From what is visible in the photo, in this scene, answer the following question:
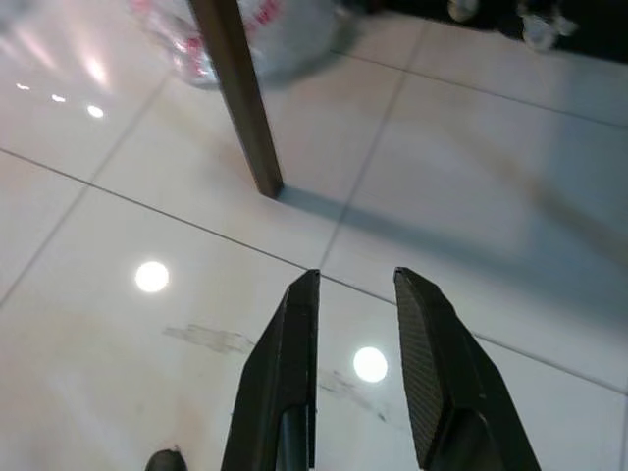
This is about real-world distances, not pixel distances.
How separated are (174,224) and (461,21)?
2.540 ft

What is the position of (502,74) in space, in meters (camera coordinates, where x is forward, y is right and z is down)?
(0.835, 0.396, -0.330)

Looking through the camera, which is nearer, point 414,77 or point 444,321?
point 444,321

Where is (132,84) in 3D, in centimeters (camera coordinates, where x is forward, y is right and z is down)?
(94.7, -43.0, -34.8)

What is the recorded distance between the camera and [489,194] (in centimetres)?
77.6

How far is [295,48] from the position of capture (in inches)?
36.25

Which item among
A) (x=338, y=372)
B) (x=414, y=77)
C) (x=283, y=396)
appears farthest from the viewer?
(x=414, y=77)

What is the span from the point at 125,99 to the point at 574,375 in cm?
102.5

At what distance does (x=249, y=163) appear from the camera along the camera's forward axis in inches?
26.36

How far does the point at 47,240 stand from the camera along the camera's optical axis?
78.2 cm

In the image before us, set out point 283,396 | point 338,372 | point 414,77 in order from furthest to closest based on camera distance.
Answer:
point 414,77 → point 338,372 → point 283,396

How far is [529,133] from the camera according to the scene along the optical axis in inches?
31.43

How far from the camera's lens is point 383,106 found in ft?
2.708

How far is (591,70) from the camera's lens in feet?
2.713

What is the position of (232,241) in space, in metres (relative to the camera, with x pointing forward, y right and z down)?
(0.698, -0.143, 0.019)

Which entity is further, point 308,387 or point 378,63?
point 378,63

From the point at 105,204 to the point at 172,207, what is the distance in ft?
0.490

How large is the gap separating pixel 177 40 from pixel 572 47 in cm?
89.2

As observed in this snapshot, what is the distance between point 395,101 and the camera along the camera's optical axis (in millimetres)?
828

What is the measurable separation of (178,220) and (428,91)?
568mm

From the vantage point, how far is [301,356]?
0.249ft
